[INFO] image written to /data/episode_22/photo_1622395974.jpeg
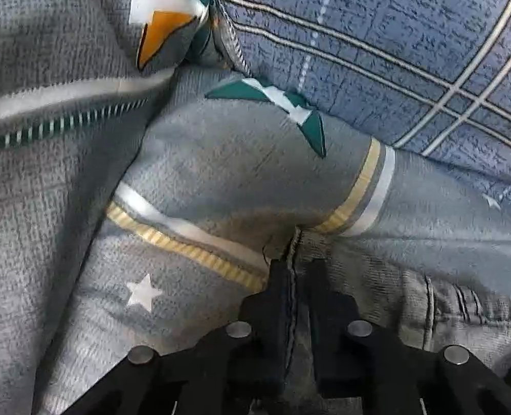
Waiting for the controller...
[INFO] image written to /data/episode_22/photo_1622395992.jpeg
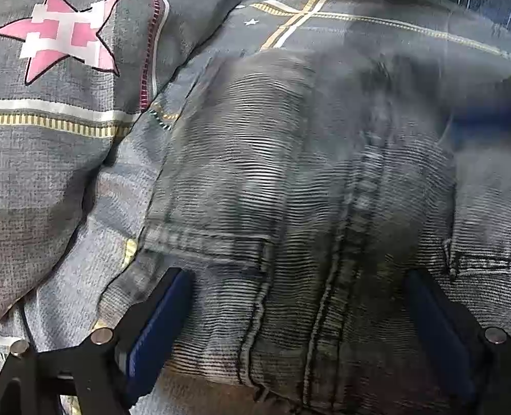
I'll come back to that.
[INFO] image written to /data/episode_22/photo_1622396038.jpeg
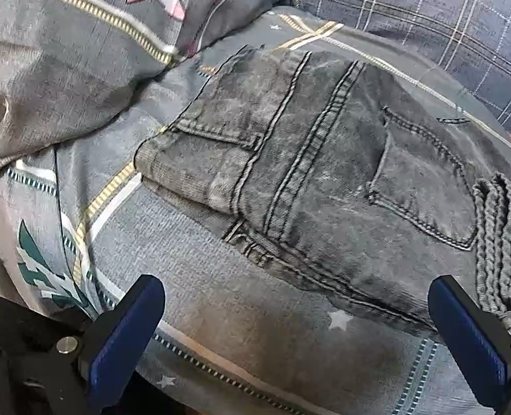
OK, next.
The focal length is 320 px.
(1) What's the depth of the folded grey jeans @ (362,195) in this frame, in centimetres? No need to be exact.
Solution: 18 cm
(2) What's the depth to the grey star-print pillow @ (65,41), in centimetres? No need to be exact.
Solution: 16 cm
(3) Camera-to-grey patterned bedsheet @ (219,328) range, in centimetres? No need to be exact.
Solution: 17 cm
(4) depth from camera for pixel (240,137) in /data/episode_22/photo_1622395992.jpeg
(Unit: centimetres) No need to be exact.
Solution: 13 cm
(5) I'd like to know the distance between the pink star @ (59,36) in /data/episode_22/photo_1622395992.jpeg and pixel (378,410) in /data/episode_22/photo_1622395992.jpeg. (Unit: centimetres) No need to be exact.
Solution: 25 cm
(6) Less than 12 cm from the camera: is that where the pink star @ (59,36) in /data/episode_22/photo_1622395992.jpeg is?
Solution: no
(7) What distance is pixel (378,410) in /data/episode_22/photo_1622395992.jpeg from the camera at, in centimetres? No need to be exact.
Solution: 8 cm
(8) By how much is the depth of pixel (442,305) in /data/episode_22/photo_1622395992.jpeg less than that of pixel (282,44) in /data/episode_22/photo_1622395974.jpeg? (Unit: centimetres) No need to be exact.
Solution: 7 cm
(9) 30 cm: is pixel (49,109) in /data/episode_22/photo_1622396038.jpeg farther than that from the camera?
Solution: no
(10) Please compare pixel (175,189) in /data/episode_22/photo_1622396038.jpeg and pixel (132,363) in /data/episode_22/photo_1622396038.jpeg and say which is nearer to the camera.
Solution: pixel (132,363) in /data/episode_22/photo_1622396038.jpeg
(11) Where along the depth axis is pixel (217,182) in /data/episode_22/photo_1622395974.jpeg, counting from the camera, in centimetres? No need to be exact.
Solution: 14 cm
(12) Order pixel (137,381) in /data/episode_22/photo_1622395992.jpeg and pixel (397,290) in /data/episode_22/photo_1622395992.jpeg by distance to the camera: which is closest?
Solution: pixel (137,381) in /data/episode_22/photo_1622395992.jpeg
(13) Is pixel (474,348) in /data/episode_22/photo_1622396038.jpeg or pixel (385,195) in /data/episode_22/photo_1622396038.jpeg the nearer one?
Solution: pixel (474,348) in /data/episode_22/photo_1622396038.jpeg
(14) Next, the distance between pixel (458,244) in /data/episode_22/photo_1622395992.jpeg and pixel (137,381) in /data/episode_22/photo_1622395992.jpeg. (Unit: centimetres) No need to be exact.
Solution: 12 cm
